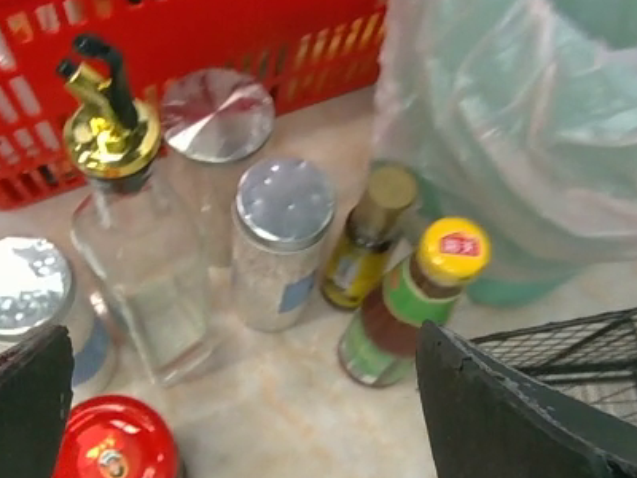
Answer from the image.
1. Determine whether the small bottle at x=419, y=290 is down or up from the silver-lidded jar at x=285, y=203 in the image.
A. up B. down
B.
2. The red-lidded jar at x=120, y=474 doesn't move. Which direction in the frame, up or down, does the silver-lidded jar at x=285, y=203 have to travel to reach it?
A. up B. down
B.
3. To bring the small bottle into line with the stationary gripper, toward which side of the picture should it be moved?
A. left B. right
A.
